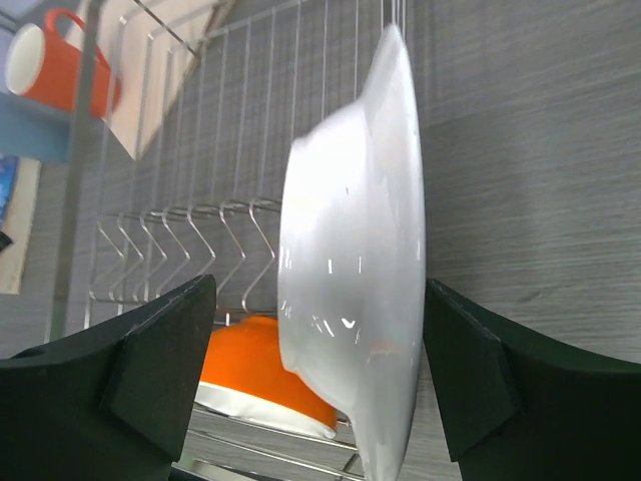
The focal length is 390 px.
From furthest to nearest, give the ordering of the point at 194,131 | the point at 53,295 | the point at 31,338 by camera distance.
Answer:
1. the point at 31,338
2. the point at 194,131
3. the point at 53,295

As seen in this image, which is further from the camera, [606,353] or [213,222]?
[213,222]

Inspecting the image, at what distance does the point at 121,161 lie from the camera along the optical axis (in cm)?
50.7

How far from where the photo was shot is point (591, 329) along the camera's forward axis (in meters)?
0.24

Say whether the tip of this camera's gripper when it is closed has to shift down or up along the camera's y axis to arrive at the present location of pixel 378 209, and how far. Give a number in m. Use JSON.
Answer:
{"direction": "up", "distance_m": 0.027}

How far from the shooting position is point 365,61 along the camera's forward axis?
34.6 centimetres

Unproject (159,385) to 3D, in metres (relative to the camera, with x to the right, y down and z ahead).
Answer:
(-0.041, 0.037, 0.098)

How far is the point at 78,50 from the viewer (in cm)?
48.5

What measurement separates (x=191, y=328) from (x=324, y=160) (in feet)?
0.24

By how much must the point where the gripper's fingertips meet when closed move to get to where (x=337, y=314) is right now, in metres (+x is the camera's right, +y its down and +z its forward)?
(0.008, 0.007, -0.016)

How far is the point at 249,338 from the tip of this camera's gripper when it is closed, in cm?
11.0

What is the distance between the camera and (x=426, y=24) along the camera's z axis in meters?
0.32

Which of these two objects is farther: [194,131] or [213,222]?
[194,131]

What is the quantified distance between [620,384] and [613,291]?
23.6cm

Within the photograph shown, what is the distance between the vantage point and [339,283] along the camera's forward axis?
132 mm

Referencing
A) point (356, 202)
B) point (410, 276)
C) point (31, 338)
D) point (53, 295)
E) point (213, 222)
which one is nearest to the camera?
point (410, 276)

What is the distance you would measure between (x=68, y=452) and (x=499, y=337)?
0.285 ft

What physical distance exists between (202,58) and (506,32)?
0.33 metres

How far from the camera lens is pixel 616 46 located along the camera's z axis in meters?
0.25

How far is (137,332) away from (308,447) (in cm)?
28.2

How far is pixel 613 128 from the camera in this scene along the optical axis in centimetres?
24.8

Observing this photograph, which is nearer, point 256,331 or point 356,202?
point 356,202

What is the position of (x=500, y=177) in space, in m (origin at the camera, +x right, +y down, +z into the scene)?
(0.127, -0.044, 0.278)

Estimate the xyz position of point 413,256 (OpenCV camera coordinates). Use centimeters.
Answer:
(2.5, 0.4, 10.7)

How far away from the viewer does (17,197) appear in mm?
590

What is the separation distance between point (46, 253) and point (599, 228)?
26.26 inches

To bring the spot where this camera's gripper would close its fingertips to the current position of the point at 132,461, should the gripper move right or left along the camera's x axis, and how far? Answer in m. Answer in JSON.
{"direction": "left", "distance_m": 0.039}
